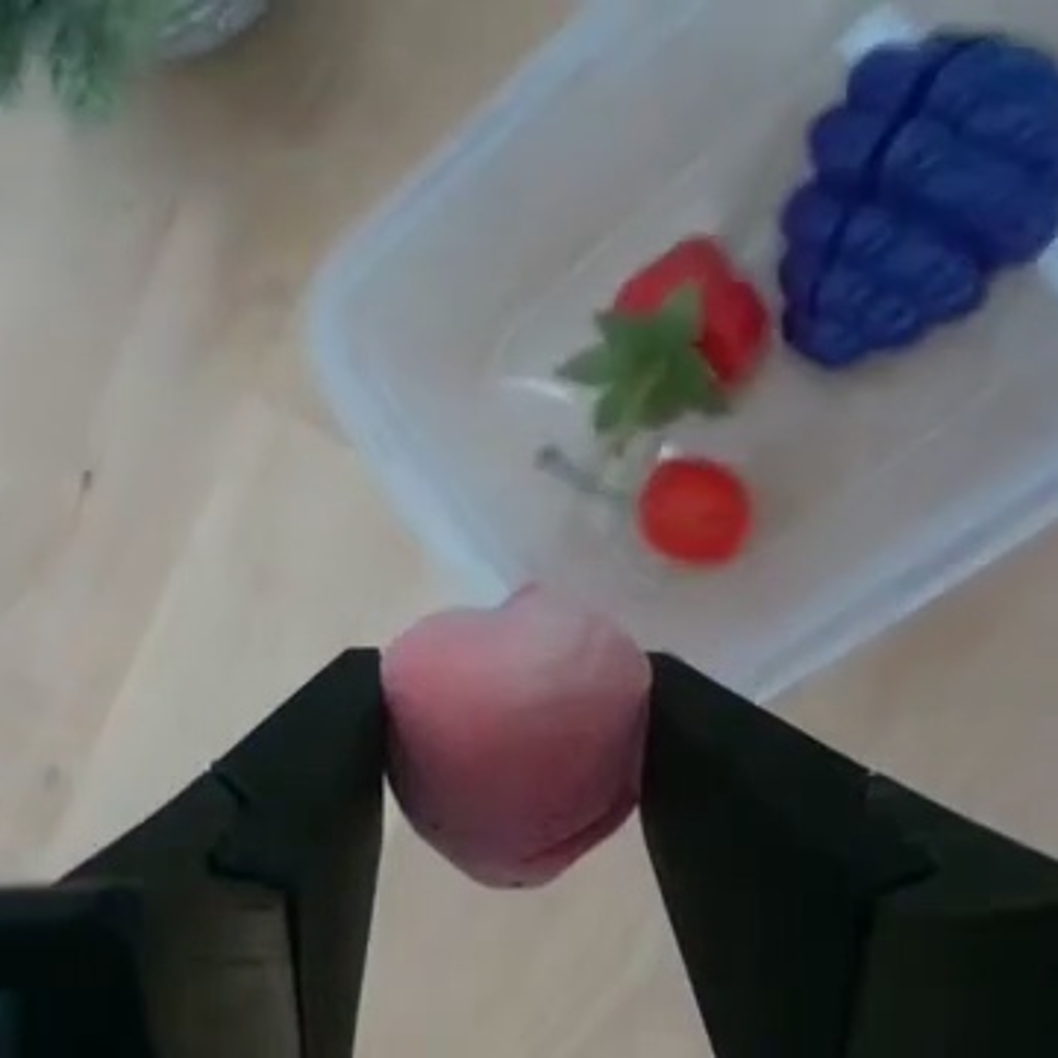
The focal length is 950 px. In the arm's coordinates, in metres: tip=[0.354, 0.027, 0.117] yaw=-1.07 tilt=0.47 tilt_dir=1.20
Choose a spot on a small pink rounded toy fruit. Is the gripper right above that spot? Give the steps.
Small pink rounded toy fruit: pixel (512, 730)
Going straight down, the gripper lands at: (521, 703)
Offset right in the image ≈ 0.004 m
Offset up in the image ≈ 0.000 m
Image right, in the arm's axes = (cos(yaw), sin(yaw)) = (cos(-1.07), sin(-1.07)) = (0.480, -0.877)
Image up, in the arm's axes = (-sin(yaw), cos(yaw)) = (0.877, 0.480)
Move = offset right × image right + offset up × image up = 0.004 × (0.480, -0.877) + 0.000 × (0.877, 0.480) = (0.002, -0.004) m
New position = tip + move = (0.354, 0.027) + (0.002, -0.004) = (0.356, 0.023) m
Length of the move = √(0.002² + (-0.004)²) = 0.004 m
Lined up (within 0.02 m)? 0.004 < 0.02, so yes
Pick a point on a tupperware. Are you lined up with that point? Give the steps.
Tupperware: pixel (456, 415)
Going straight down, the gripper lands at: (521, 703)
Offset right in the image ≈ -0.046 m
Offset up in the image ≈ 0.051 m
Image right, in the arm's axes = (cos(yaw), sin(yaw)) = (cos(-1.07), sin(-1.07)) = (0.480, -0.877)
Image up, in the arm's axes = (-sin(yaw), cos(yaw)) = (0.877, 0.480)
Move = offset right × image right + offset up × image up = -0.046 × (0.480, -0.877) + 0.051 × (0.877, 0.480) = (0.023, 0.065) m
New position = tip + move = (0.354, 0.027) + (0.023, 0.065) = (0.377, 0.092) m
Length of the move = √(0.023² + 0.065²) = 0.069 m
Lined up (within 0.02 m)? 0.069 ≥ 0.02, so no
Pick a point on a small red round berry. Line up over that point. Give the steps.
Small red round berry: pixel (692, 509)
Going straight down, the gripper lands at: (521, 703)
Offset right in the image ≈ 0.014 m
Offset up in the image ≈ 0.025 m
Image right, in the arm's axes = (cos(yaw), sin(yaw)) = (cos(-1.07), sin(-1.07)) = (0.480, -0.877)
Image up, in the arm's axes = (-sin(yaw), cos(yaw)) = (0.877, 0.480)
Move = offset right × image right + offset up × image up = 0.014 × (0.480, -0.877) + 0.025 × (0.877, 0.480) = (0.029, 0.000) m
New position = tip + move = (0.354, 0.027) + (0.029, 0.000) = (0.383, 0.027) m
Length of the move = √(0.029² + 0.000²) = 0.029 m
Lined up before the move (within 0.02 m)? 0.029 ≥ 0.02, so no
